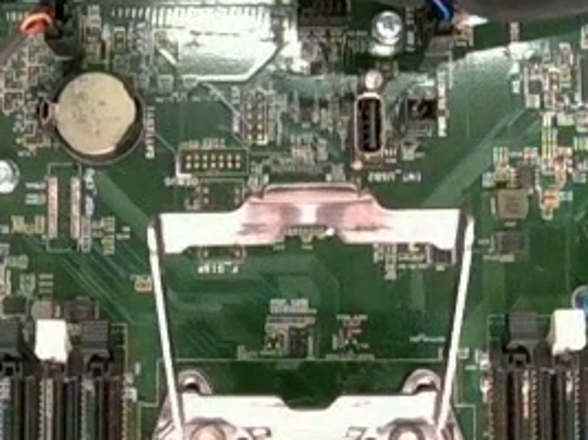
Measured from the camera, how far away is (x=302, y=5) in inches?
8.43

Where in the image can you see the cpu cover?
[313, 223]

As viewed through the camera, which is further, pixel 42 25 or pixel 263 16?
pixel 263 16

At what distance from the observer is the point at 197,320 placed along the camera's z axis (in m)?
0.209

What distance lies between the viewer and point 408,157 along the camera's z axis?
8.41 inches

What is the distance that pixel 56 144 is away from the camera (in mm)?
214

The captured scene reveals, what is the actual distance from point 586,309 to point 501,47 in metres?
0.066

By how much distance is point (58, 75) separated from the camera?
0.711 feet

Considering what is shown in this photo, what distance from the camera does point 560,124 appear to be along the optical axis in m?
0.214

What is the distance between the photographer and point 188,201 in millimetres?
213

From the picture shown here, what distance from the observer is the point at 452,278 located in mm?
210

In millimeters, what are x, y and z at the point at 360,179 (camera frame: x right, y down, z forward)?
(16, -10, 213)

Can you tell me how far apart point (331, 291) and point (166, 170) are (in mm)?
50

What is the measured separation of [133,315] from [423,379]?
71 millimetres

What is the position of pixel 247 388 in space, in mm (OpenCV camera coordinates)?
(-11, 41, 207)

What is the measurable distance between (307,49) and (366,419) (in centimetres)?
9.0
